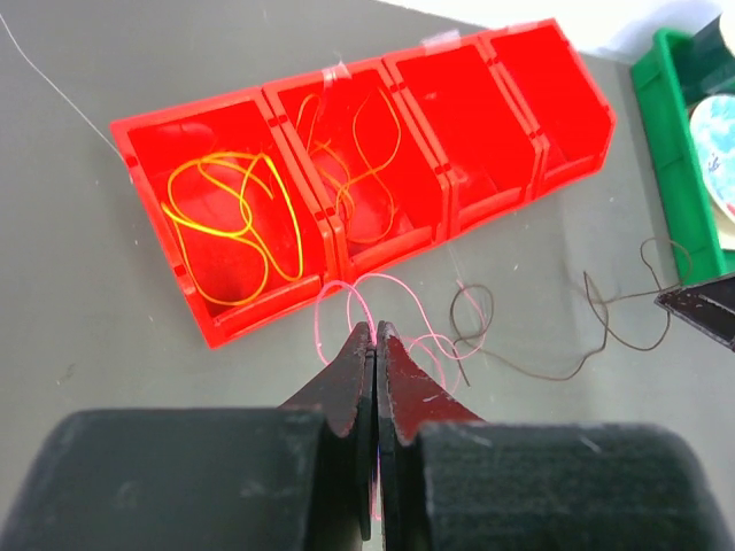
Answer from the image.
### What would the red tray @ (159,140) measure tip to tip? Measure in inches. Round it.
7 inches or so.

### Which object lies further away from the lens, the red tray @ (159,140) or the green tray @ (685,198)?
The farther one is the green tray.

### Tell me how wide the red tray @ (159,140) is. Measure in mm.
About 118 millimeters across.

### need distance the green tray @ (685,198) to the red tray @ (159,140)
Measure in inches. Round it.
I'd say 24 inches.

